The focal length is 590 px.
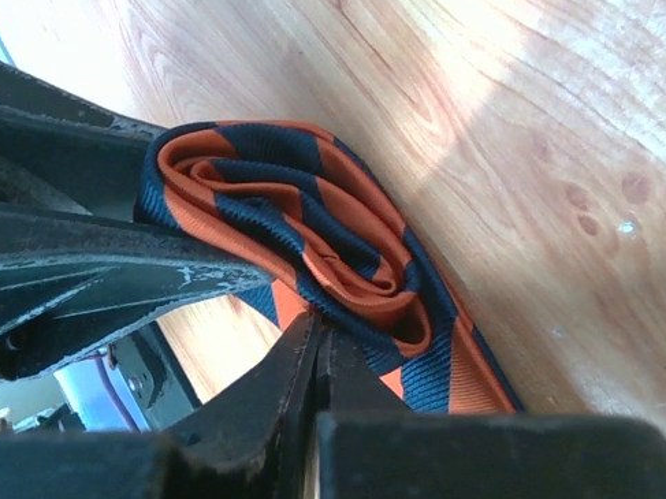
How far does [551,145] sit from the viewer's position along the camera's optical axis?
0.10m

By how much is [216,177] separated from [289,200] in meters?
0.02

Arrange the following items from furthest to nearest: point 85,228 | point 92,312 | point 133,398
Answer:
point 133,398 → point 92,312 → point 85,228

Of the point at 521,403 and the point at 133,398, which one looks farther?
the point at 133,398

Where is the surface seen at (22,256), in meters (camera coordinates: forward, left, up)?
(0.119, 0.063, -0.001)

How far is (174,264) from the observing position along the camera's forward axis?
0.13 m

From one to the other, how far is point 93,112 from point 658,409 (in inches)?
5.33

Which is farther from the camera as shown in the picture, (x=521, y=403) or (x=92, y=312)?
(x=92, y=312)

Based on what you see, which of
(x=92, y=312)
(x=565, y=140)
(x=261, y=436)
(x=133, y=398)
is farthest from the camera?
(x=133, y=398)

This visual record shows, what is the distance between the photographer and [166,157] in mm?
130

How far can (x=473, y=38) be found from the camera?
0.11m

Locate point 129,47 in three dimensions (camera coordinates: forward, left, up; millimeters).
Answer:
(242, 83, 83)

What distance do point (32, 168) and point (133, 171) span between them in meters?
0.03

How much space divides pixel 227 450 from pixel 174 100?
7.08 inches

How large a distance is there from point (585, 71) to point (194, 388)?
28.9 cm

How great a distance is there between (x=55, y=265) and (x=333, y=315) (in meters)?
0.06

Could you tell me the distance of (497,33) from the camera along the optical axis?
105mm

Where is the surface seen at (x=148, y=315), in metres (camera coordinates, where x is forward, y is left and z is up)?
(0.154, 0.048, -0.017)

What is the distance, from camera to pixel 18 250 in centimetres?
11.9

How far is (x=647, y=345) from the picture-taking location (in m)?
0.10

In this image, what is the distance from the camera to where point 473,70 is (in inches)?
4.41

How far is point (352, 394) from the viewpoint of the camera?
93 millimetres

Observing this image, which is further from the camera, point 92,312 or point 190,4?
point 190,4
